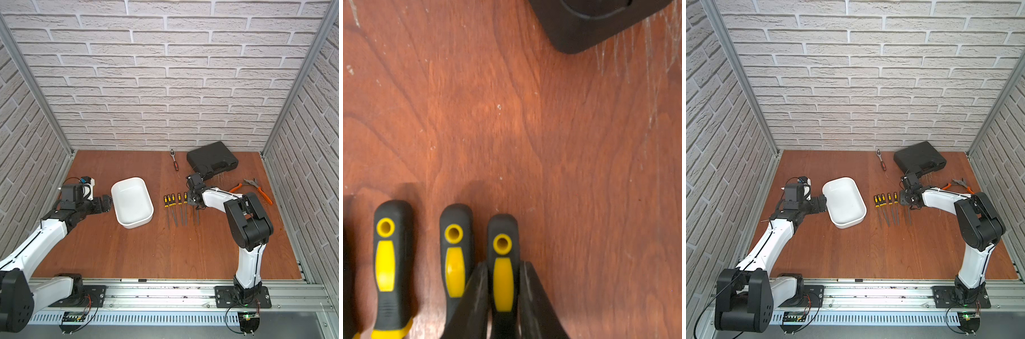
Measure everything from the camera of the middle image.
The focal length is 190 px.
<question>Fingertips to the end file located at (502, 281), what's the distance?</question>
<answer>1.2 centimetres</answer>
